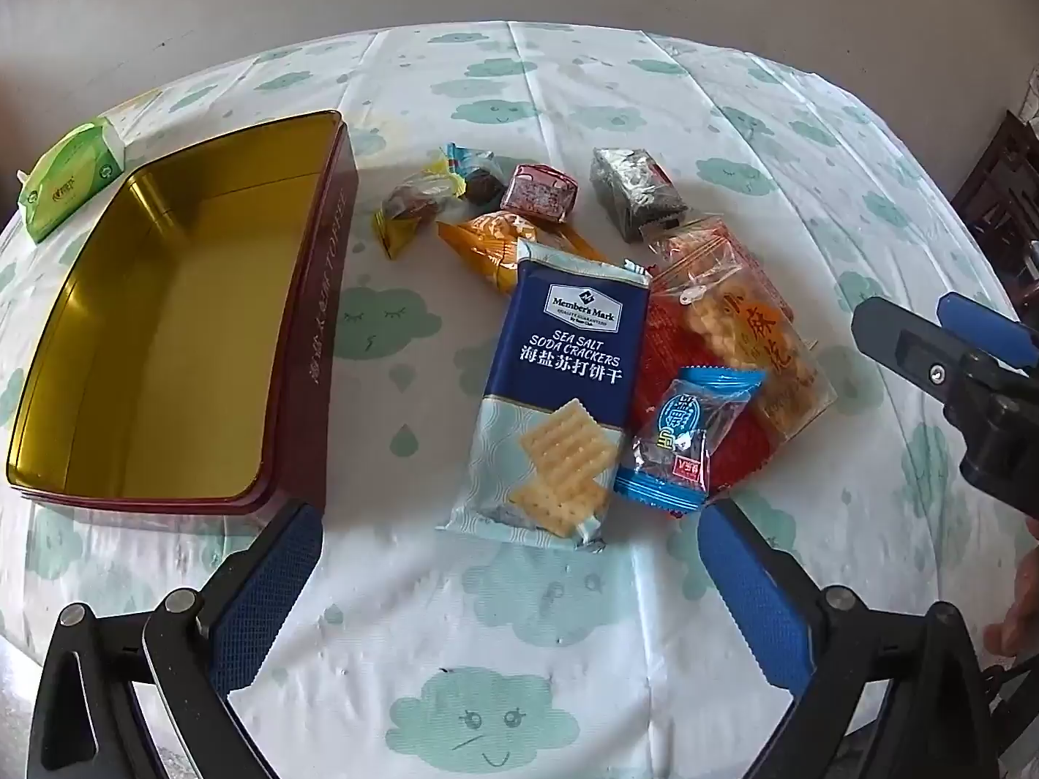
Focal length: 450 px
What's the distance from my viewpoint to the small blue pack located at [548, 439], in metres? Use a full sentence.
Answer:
The small blue pack located at [548, 439] is at a depth of 0.160 metres.
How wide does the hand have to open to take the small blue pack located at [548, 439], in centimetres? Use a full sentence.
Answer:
From the image, the width of the small blue pack located at [548, 439] is estimated at 5.3 centimetres.
